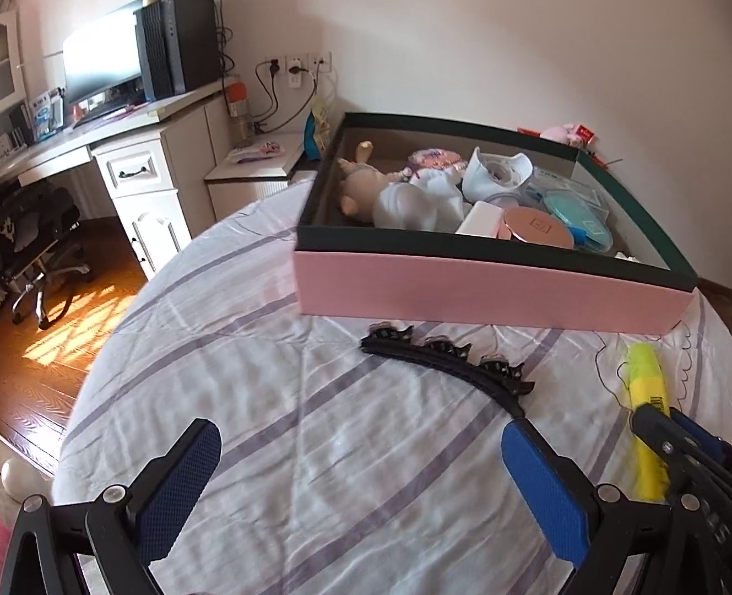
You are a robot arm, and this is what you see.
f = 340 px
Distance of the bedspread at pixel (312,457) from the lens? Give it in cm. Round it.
Approx. 13 cm.

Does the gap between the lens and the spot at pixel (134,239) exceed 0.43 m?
Yep.

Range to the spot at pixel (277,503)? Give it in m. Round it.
Approx. 0.12 m.

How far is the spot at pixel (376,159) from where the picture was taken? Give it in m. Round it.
Approx. 0.35 m.

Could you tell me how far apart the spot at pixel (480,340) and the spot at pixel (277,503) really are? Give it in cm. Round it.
Approx. 14 cm.

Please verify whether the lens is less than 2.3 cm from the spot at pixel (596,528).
Nope.

